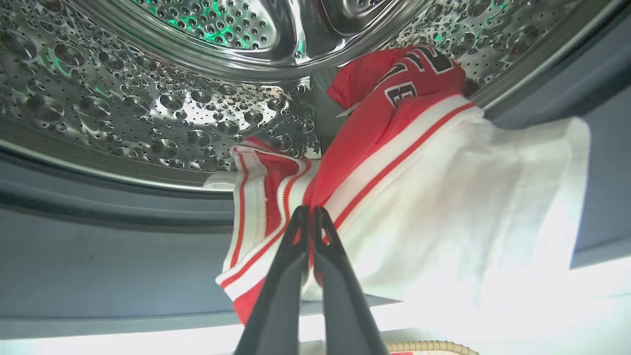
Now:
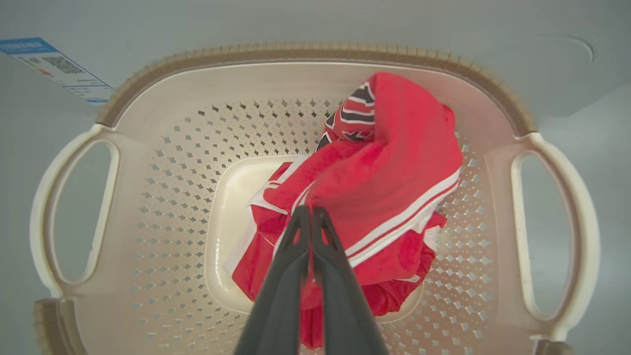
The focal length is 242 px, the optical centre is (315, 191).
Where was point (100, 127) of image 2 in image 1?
out of view
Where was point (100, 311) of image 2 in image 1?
out of view
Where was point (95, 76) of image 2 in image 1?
out of view
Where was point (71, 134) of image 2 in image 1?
out of view
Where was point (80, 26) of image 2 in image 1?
out of view
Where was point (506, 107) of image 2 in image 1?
out of view
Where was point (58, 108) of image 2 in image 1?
out of view
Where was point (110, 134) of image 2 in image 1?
out of view
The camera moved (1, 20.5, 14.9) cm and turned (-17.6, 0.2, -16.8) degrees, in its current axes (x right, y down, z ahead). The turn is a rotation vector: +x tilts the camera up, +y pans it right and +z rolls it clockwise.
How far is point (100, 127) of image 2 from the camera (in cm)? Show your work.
Match in image 1: out of view, so can't triangulate
Depth ≈ 15.7 cm
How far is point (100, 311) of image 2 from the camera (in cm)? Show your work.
Match in image 1: out of view, so can't triangulate
Depth ≈ 14.4 cm
